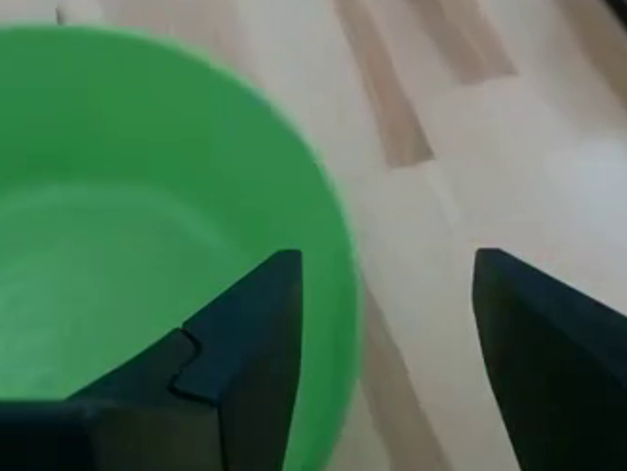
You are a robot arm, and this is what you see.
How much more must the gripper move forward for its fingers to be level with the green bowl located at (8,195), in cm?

3.9 centimeters forward.

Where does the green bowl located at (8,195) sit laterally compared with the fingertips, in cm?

Best guess: 8.8 centimeters to the left.

